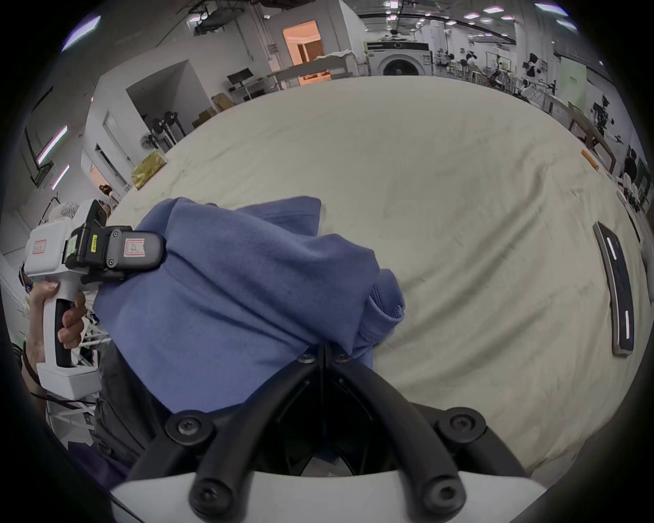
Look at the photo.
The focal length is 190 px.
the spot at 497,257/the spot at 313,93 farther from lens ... The spot at 313,93
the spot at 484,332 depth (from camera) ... 3.2 in
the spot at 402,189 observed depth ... 5.7 in
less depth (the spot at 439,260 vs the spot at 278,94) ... The spot at 439,260
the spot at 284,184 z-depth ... 7.1 in
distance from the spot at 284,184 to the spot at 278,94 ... 33.3 in
